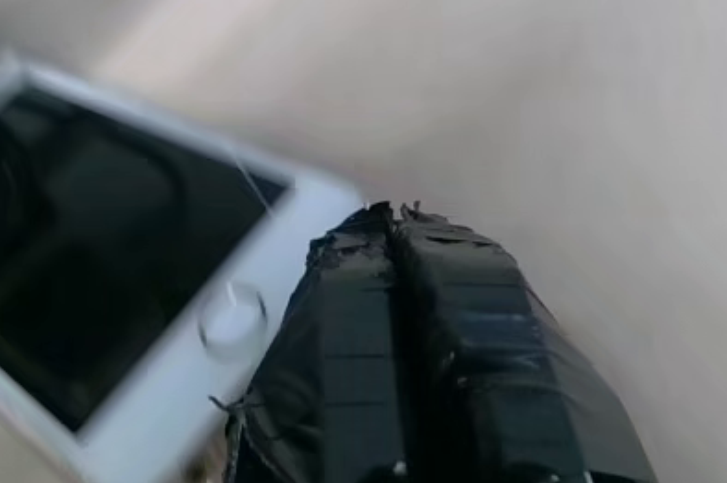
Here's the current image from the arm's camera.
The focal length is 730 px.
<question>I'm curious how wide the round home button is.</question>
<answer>roughly 0.010 metres</answer>
